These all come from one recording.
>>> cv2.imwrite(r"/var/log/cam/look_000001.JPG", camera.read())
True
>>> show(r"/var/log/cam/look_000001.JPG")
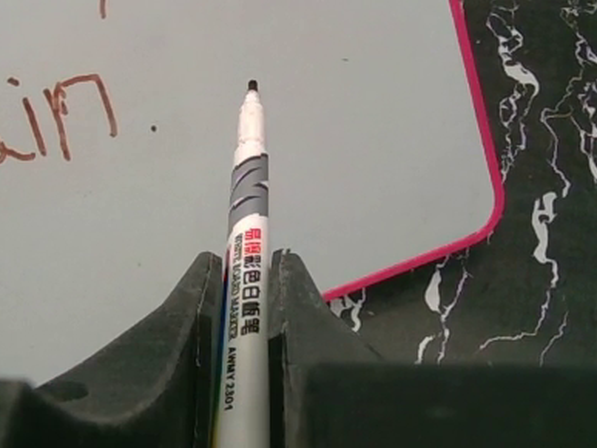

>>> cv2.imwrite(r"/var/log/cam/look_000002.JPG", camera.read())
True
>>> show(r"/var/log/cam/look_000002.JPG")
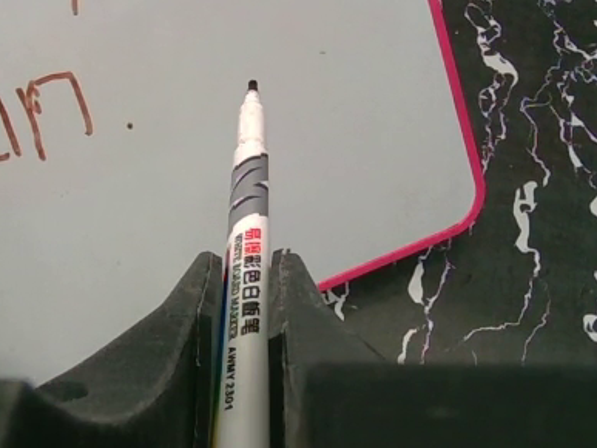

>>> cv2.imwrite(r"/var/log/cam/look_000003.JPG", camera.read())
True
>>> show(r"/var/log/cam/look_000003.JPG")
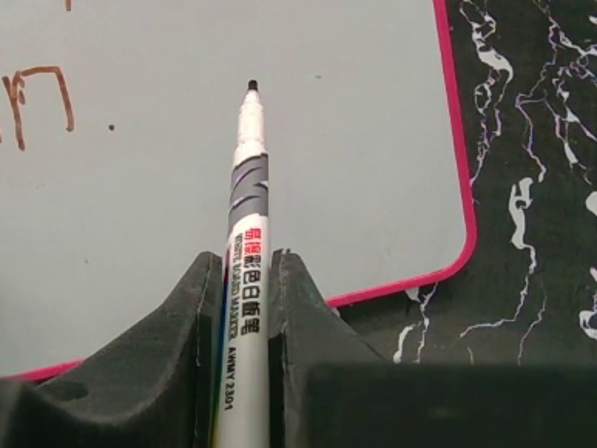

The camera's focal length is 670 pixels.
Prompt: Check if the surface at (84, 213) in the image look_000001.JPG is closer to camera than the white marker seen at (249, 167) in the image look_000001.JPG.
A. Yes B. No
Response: B. No

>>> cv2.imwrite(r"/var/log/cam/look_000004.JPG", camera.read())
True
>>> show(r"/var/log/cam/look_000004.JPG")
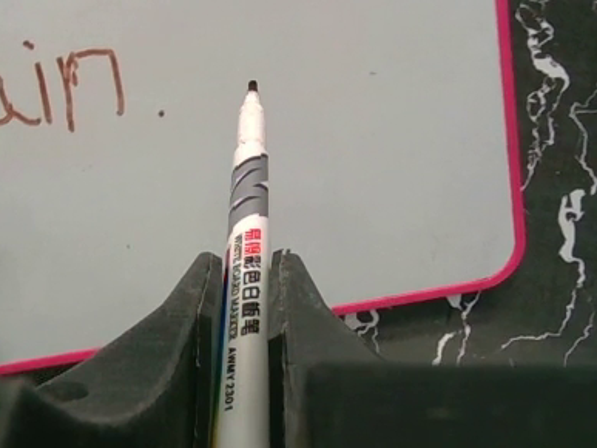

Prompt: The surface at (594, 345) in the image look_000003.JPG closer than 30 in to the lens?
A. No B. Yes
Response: B. Yes

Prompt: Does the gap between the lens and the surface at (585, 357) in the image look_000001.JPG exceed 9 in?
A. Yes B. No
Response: A. Yes

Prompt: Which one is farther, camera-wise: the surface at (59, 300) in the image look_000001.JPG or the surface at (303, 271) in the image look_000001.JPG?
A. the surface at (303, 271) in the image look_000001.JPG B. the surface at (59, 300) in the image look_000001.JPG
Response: B. the surface at (59, 300) in the image look_000001.JPG

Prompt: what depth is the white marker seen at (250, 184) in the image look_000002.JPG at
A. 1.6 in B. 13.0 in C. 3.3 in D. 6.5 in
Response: D. 6.5 in

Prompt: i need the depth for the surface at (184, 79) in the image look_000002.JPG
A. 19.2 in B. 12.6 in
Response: B. 12.6 in

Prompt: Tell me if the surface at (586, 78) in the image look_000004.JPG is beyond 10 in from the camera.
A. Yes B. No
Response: A. Yes

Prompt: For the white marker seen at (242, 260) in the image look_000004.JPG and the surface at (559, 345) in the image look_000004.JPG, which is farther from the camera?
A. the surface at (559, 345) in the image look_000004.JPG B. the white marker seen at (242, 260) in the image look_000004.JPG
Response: A. the surface at (559, 345) in the image look_000004.JPG

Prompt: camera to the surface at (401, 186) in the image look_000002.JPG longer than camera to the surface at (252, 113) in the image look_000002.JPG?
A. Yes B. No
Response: A. Yes

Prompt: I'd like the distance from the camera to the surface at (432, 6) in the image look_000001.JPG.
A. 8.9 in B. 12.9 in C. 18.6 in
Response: B. 12.9 in

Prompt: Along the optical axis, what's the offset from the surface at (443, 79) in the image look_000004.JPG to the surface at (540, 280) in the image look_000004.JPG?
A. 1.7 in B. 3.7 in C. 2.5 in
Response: C. 2.5 in

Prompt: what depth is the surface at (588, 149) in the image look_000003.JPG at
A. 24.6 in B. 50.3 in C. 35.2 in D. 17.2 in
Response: D. 17.2 in

